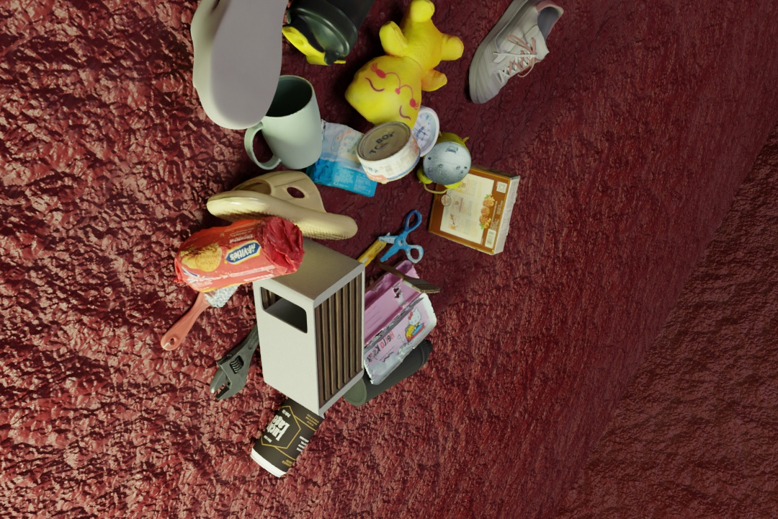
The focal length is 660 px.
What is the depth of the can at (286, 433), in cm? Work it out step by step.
Opposite edges: (305, 407), (264, 468)
True span across the line of sight: about 12.4 cm
Span in the image = sqrt((305 - 264)^2 + (468 - 407)^2) = 73 px
Distance from the camera = focal length * true span / span in the image = 660 * 12.4 / 73 = 112.1 cm
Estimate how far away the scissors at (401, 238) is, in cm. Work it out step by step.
Opposite edges: (414, 209), (415, 263)
True span across the line of sight: about 9.6 cm
Span in the image = sqrt((415 - 414)^2 + (263 - 209)^2) = 54 px
Distance from the camera = focal length * true span / span in the image = 660 * 9.6 / 54 = 117.3 cm
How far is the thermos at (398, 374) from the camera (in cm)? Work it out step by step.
Opposite edges: (344, 400), (432, 346)
True span across the line of sight: about 19.4 cm
Span in the image = sqrt((432 - 344)^2 + (400 - 346)^2) = 103 px
Distance from the camera = focal length * true span / span in the image = 660 * 19.4 / 103 = 124.3 cm
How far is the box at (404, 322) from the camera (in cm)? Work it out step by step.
Opposite edges: (385, 274), (384, 379)
True span across the line of sight: about 18.9 cm
Span in the image = sqrt((385 - 384)^2 + (379 - 274)^2) = 105 px
Distance from the camera = focal length * true span / span in the image = 660 * 18.9 / 105 = 118.8 cm
